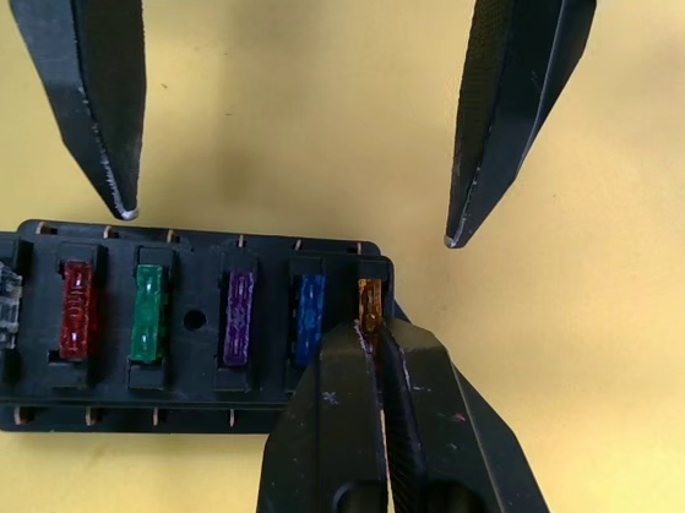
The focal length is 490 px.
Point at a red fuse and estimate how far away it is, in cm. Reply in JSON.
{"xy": [77, 327], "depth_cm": 9.9}
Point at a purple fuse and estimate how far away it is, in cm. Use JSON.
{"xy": [242, 280], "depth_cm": 10.6}
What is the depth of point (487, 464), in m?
0.061
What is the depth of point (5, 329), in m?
0.098
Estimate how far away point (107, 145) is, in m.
0.089
